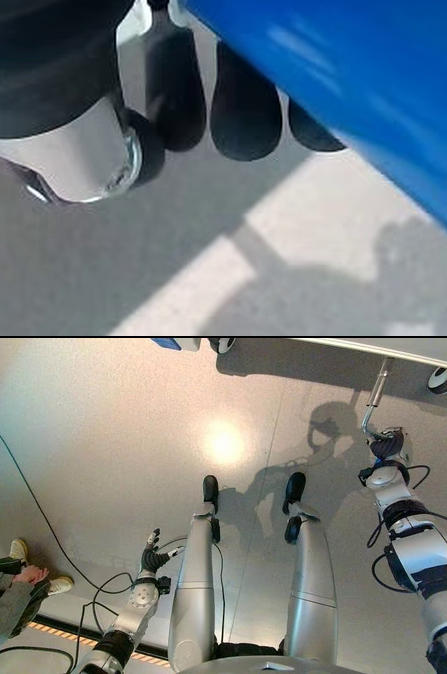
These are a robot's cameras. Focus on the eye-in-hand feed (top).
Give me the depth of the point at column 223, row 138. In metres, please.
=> 0.130 metres
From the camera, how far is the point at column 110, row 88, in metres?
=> 0.097 metres
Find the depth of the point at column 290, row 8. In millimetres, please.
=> 67 millimetres
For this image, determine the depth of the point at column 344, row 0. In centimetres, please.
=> 5.9 centimetres
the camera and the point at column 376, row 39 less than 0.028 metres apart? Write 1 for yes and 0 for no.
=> 0
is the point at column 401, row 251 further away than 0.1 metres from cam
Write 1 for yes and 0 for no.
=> 1
